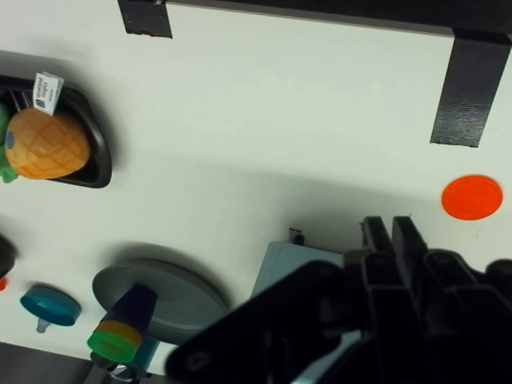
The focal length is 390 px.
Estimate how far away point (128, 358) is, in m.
0.672
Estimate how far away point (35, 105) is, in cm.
43.1
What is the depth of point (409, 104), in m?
0.399
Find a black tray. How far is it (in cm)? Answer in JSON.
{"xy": [103, 165], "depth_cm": 49.1}
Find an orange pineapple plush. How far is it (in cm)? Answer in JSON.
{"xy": [47, 144], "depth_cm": 43.1}
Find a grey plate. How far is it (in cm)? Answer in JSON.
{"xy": [173, 298], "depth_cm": 71.6}
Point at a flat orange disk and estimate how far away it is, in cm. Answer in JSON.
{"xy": [471, 198], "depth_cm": 46.2}
